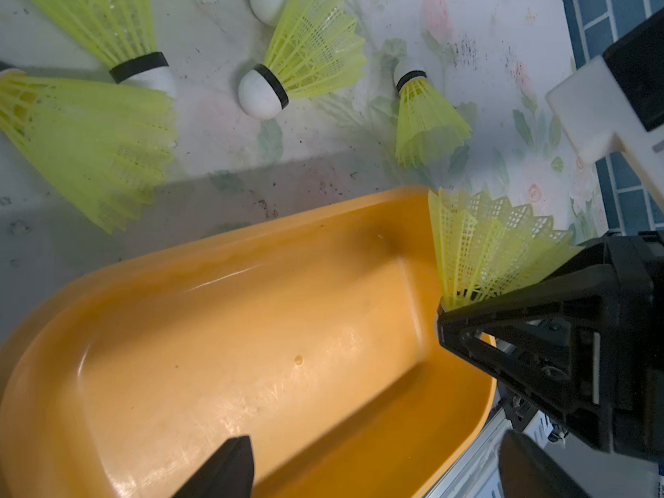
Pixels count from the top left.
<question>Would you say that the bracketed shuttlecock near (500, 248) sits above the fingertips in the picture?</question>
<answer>yes</answer>
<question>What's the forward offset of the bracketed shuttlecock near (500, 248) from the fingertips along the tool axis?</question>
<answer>82 mm</answer>
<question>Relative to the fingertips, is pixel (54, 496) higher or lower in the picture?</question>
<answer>lower</answer>
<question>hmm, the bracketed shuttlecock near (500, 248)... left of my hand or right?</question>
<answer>right</answer>
